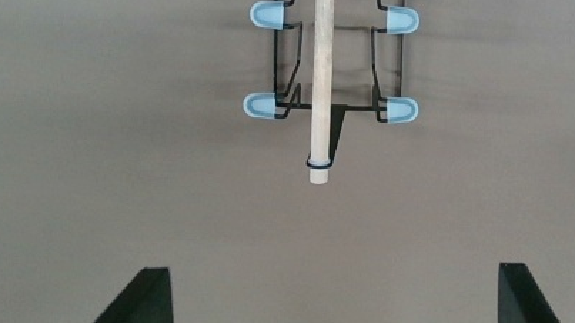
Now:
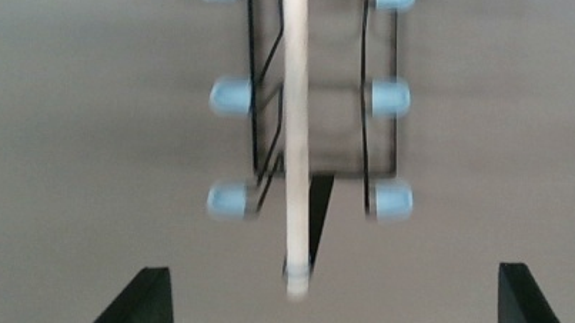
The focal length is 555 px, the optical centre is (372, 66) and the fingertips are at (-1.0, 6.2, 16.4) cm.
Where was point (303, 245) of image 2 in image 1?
[325, 138]
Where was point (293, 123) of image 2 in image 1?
[321, 35]
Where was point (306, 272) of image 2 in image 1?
[326, 164]
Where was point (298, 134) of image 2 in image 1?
[325, 44]
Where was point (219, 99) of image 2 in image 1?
[257, 15]
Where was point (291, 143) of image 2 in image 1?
[319, 53]
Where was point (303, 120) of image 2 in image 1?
[330, 32]
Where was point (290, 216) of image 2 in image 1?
[315, 113]
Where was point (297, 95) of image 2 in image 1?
[326, 9]
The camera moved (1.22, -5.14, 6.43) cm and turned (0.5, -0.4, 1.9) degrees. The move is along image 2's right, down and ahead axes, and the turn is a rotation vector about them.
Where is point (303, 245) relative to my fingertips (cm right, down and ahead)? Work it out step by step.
Same point in image 1: (325, 138)
Lens distortion: small
Without the rotation = (325, 138) rotated by (-0.5, 0.4, -1.9) degrees = (331, 144)
Shift in y = 144 - 245 = -101 px
Pixels from centre = 144 - 66 = 78 px
Depth = (focal length × move down - pixels from centre × move ahead) / shift = (555 × (-5.14) - 78 × 6.43) / (-101) = (-2852.7 - 501.54) / (-101) = -3354.24 / (-101) = 33.2 cm
Right of the camera = (x - centre x) × depth / focal length = (303 - 372) × 33.2 / 555 = -4.1 cm
Down from the camera = (y - centre y) × depth / focal length = (245 - 66) × 33.2 / 555 = 10.7 cm
From the fingertips = (right, down, depth) - fingertips = (-4.1, 10.7, 33.2) - (-1.0, 6.2, 16.4) = (-3.1, 4.5, 16.8) cm
Between the fingers? no
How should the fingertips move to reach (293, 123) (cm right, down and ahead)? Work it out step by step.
Same point in image 1: (321, 35)
Lens distortion: small
Without the rotation = (321, 35) rotated by (-0.5, 0.4, -1.9) degrees = (324, 42)
Shift in y = 42 - 123 = -81 px
Pixels from centre = 42 - 66 = -24 px
Depth = (focal length × move down - pixels from centre × move ahead) / shift = (555 × (-5.14) - (-24) × 6.43) / (-81) = (-2852.7 - (-154.32)) / (-81) = -2698.38 / (-81) = 33.3 cm
Right of the camera = (x - centre x) × depth / focal length = (293 - 372) × 33.3 / 555 = -4.7 cm
Down from the camera = (y - centre y) × depth / focal length = (123 - 66) × 33.3 / 555 = 3.4 cm
From the fingertips = (right, down, depth) - fingertips = (-4.7, 3.4, 33.3) - (-1.0, 6.2, 16.4) = (-3.7, -2.8, 16.9) cm
Between the fingers? no
